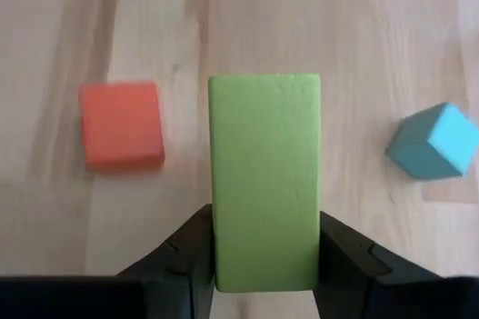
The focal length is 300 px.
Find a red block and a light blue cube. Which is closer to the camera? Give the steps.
Red block: at (118, 105), depth ≈ 11.3 cm
Light blue cube: at (437, 139), depth ≈ 15.5 cm
Compare the depths: 11.3 < 15.5
Closer: red block
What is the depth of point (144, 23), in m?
0.153
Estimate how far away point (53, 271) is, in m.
0.123
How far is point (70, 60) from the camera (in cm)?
14.0
